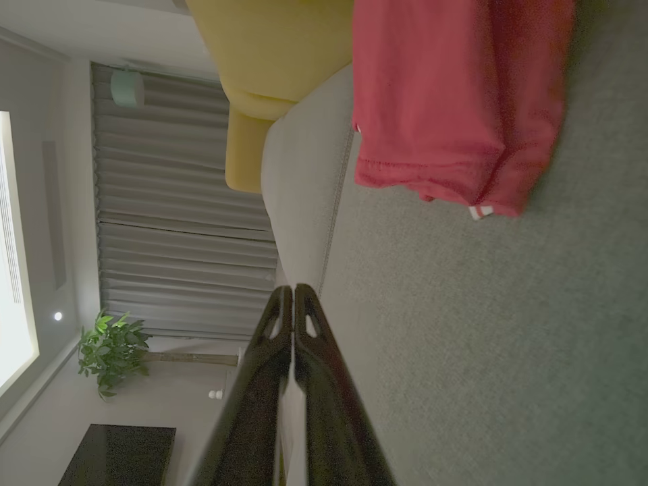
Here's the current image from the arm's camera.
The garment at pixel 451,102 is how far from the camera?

154 mm.

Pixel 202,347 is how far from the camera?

3861 mm.

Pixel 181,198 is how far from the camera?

3548 mm.

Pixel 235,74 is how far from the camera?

1145 mm.

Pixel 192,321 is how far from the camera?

3965 mm.

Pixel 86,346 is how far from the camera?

2940 mm.

